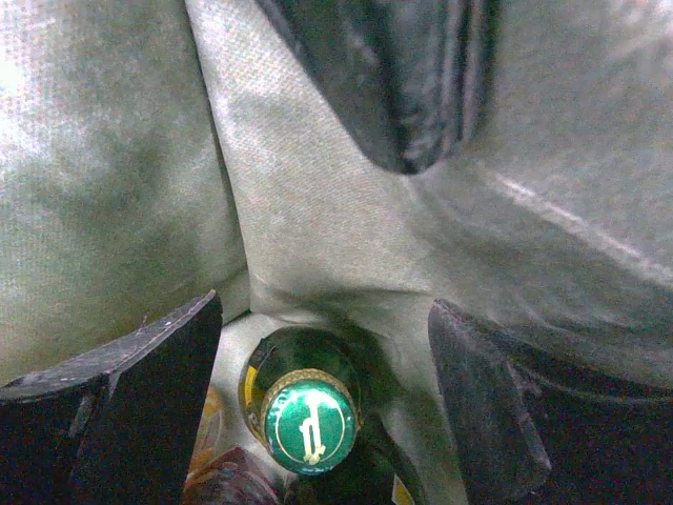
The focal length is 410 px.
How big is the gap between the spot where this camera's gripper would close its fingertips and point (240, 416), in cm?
16.1

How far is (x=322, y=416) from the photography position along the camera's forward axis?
0.108 metres

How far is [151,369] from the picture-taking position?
0.309ft

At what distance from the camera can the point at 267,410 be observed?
0.109 m

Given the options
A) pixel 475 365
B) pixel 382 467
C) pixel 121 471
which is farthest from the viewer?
pixel 382 467

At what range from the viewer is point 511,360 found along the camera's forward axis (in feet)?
0.289

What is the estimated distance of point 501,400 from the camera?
0.089m

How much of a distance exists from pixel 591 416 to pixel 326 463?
69 millimetres

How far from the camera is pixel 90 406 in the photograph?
0.231ft

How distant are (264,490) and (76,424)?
193 millimetres

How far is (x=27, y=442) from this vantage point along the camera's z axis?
0.185 ft

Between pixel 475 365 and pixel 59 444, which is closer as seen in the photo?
pixel 59 444

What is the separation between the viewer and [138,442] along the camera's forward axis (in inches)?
3.45

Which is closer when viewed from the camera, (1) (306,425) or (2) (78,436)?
(2) (78,436)

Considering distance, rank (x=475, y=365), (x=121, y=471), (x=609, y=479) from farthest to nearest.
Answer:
(x=475, y=365), (x=121, y=471), (x=609, y=479)

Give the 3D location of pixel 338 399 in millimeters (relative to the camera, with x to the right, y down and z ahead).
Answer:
(2, 38, 109)

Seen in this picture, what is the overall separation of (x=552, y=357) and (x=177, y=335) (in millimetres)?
92

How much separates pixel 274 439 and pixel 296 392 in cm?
1.3

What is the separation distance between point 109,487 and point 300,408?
46mm

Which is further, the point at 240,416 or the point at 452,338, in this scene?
the point at 240,416

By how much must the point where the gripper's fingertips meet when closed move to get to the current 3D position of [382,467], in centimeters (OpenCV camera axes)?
(2.6, 7.6, 3.4)

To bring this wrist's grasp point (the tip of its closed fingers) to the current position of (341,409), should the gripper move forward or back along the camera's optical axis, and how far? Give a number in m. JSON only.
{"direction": "back", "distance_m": 0.041}

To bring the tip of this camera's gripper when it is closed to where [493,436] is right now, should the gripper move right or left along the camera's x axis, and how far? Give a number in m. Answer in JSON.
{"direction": "right", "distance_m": 0.039}

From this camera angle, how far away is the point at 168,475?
10.4 cm

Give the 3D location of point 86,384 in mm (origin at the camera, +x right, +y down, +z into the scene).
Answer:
(-42, 23, 71)

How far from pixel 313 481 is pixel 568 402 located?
6.17 inches

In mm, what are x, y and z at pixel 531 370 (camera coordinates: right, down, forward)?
(40, 23, 82)
